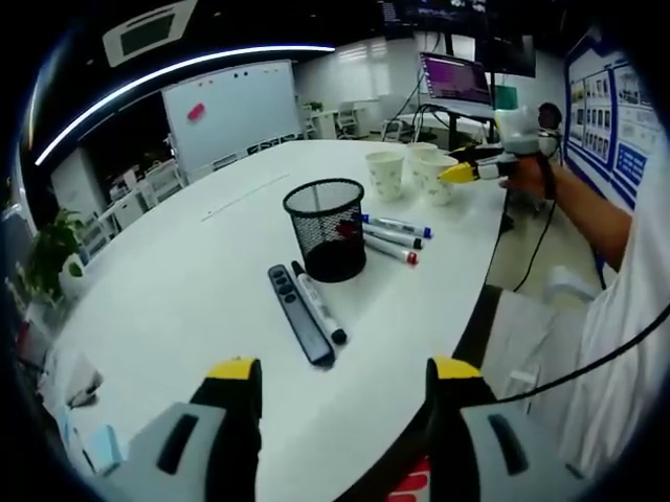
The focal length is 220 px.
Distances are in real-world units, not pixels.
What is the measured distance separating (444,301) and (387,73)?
5097 mm

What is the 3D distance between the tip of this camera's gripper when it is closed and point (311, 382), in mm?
84

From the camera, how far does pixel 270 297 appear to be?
0.259 meters

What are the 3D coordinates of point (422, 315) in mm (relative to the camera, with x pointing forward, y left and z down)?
(212, -82, 62)

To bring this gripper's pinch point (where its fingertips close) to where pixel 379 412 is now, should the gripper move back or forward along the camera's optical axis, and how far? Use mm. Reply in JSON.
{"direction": "forward", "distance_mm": 20}

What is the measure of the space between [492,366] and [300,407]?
28.9 cm

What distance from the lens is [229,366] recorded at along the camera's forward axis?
0.090 meters

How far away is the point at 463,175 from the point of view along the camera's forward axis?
297 millimetres

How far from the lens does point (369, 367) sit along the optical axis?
0.178 meters

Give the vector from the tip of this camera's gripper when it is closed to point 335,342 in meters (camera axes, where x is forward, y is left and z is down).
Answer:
(0.071, 0.005, 0.031)

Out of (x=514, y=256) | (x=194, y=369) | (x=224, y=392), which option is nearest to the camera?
(x=224, y=392)

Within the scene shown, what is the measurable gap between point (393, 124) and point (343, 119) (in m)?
2.495

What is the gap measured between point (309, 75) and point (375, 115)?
235.2 centimetres

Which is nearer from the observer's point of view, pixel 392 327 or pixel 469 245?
pixel 392 327

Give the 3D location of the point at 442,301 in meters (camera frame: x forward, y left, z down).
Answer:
(0.220, -0.108, 0.051)

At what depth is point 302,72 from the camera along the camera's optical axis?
443.6 cm

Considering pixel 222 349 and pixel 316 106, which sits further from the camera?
pixel 316 106

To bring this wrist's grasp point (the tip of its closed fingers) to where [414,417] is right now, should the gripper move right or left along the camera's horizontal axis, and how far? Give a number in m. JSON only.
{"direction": "right", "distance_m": 0.060}

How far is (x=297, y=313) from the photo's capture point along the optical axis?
21.9 centimetres

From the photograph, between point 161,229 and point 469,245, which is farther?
point 161,229

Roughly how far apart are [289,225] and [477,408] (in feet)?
1.247

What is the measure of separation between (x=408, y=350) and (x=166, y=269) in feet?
1.495

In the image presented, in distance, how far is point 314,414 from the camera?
14.8 cm

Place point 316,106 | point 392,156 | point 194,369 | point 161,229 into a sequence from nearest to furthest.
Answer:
1. point 194,369
2. point 392,156
3. point 161,229
4. point 316,106

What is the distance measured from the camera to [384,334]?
0.665ft

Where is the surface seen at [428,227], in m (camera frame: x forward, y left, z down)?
(0.327, -0.135, -0.044)

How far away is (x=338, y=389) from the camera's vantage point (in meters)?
0.165
